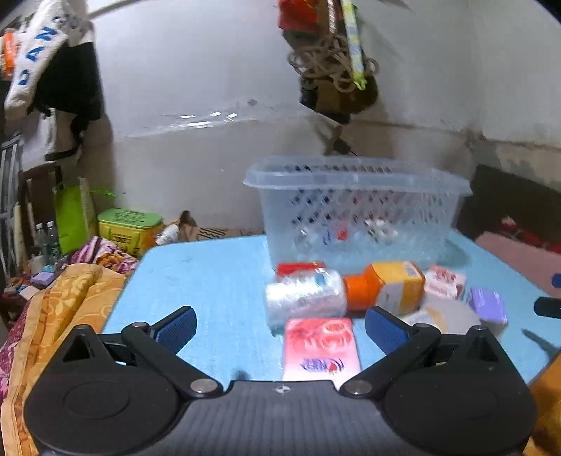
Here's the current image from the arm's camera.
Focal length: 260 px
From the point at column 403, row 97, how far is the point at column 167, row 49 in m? 1.038 metres
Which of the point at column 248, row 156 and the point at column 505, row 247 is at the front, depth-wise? The point at column 505, row 247
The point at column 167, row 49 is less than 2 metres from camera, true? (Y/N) Y
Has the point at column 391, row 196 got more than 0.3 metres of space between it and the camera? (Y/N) N
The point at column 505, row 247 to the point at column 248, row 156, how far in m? 1.052 metres
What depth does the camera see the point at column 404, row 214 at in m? 0.272 metres
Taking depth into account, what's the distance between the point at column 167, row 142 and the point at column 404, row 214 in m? 0.967 metres
